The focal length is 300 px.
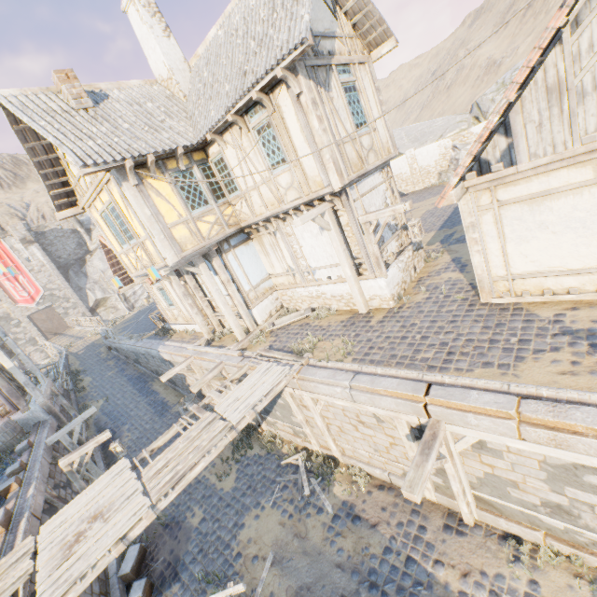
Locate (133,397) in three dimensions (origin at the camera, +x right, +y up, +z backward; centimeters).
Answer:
(-997, -602, -1808)

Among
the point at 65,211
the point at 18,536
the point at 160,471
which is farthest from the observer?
the point at 65,211

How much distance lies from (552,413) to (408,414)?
2337mm

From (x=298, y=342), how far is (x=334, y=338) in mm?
1324

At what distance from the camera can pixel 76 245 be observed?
45594 millimetres

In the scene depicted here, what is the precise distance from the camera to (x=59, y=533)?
20.9 ft

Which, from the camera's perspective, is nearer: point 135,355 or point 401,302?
point 401,302

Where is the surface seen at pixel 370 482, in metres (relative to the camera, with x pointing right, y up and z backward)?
(1.99, -5.07, -8.22)

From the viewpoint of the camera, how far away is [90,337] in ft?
93.8

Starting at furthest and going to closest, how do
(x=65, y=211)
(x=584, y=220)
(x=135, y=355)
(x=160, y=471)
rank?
(x=135, y=355) > (x=65, y=211) > (x=160, y=471) > (x=584, y=220)

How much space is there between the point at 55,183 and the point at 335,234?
9.74 metres

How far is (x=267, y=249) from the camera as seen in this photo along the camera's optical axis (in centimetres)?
1191

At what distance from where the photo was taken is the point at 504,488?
5.68 meters

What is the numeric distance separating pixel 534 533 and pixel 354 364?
180 inches

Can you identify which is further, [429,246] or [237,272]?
[429,246]

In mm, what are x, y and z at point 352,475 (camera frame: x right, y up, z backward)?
(1553, -5117, -8641)

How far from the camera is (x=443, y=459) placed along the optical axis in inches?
222

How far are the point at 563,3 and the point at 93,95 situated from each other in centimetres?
1193

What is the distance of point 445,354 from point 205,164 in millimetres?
9442

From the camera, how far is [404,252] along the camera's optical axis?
34.2ft

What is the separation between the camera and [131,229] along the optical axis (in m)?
9.65

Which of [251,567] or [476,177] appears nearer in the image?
[476,177]

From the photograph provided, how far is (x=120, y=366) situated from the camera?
22.0 m
